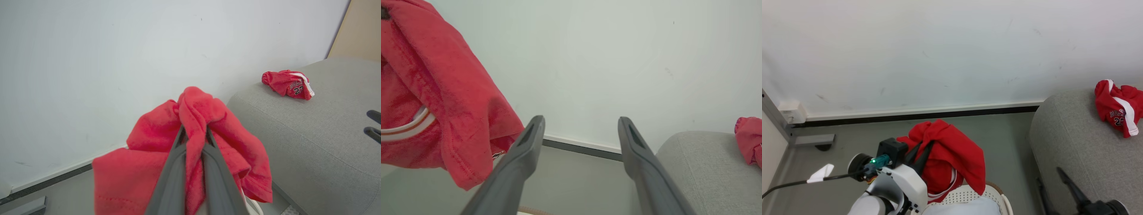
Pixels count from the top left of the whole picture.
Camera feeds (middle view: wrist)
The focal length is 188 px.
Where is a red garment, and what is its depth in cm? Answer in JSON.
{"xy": [435, 71], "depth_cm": 17.3}
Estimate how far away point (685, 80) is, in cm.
66.9
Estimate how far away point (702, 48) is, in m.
0.616
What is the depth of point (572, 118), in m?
0.850
